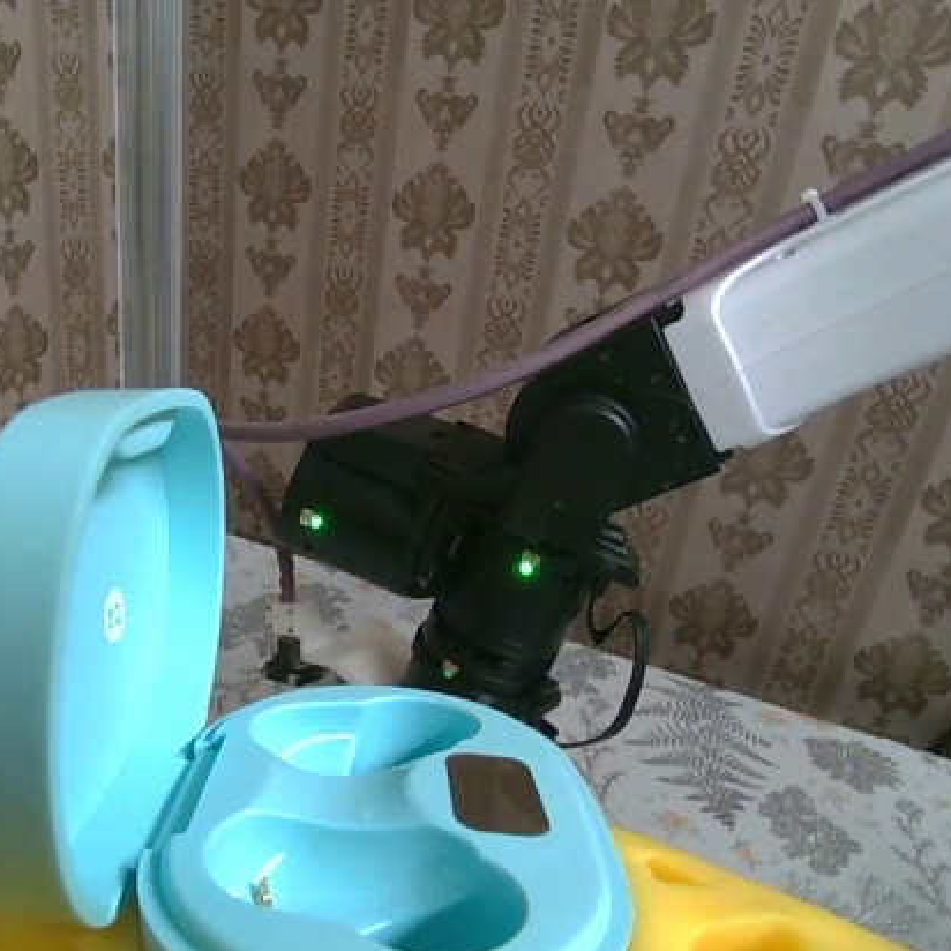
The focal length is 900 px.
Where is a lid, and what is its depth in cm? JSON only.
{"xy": [19, 797], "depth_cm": 5.5}
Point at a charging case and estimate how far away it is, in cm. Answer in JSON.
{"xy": [372, 878], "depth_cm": 7.3}
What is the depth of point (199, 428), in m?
0.091
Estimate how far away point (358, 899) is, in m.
0.073
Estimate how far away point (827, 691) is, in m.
0.703
